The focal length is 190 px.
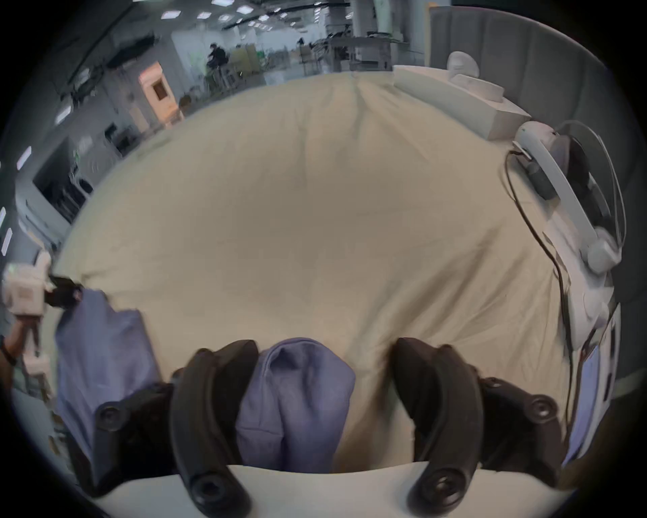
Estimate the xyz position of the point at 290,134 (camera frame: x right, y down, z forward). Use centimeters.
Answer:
(-4.3, -16.7, 22.0)

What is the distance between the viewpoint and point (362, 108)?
9.78 inches

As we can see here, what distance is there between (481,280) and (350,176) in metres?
0.139

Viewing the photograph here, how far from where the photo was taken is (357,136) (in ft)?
0.655

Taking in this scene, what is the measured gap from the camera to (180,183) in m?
0.205

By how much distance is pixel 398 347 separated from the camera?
0.095 meters

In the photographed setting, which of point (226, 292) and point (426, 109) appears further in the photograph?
point (426, 109)

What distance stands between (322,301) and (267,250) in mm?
55

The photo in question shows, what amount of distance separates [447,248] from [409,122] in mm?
218

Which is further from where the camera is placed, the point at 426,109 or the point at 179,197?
the point at 426,109

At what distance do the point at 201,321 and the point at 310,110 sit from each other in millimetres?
337

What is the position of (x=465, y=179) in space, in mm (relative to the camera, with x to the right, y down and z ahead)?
(147, -83, 153)

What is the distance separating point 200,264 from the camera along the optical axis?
0.136 meters

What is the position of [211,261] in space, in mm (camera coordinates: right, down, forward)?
(-89, 2, 136)

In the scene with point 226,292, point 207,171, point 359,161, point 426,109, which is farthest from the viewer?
point 426,109

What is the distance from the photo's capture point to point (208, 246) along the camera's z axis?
144 mm

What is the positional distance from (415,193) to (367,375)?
145mm

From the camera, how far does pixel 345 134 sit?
0.672 feet

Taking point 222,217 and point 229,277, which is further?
point 222,217

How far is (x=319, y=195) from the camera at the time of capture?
0.512ft

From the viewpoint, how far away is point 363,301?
0.111 m

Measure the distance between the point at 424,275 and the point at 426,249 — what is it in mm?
20

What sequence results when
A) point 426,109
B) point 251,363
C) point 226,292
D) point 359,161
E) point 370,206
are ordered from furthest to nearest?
point 426,109
point 359,161
point 370,206
point 226,292
point 251,363
